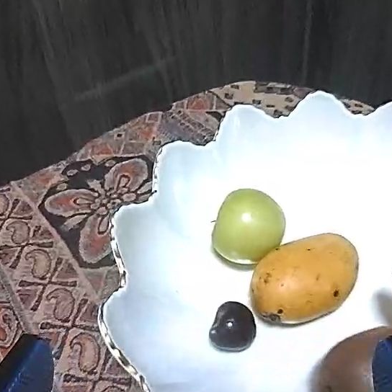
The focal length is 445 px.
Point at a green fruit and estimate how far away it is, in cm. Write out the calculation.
Position in the image: (249, 227)
Edge pixels: (234, 265), (263, 193)
Size in pixels = √((263 − 234)² + (265 − 193)²) = 78 px
Physical size ≈ 4.8 cm
Depth = focal length × physical size / size in pixels = 445 × 4.8 / 78 = 27.4 cm
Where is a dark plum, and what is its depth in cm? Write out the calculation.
Position in the image: (232, 325)
Edge pixels: (225, 351), (243, 304)
Size in pixels = √((243 − 225)² + (351 − 304)²) = 50 px
Physical size ≈ 2.9 cm
Depth = focal length × physical size / size in pixels = 445 × 2.9 / 50 = 25.8 cm
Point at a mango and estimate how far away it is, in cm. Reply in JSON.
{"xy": [305, 279], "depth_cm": 24.2}
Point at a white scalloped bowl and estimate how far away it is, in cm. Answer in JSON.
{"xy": [362, 162], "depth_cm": 30.9}
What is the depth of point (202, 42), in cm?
45.3
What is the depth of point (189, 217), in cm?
28.1
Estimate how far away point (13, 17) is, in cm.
31.6
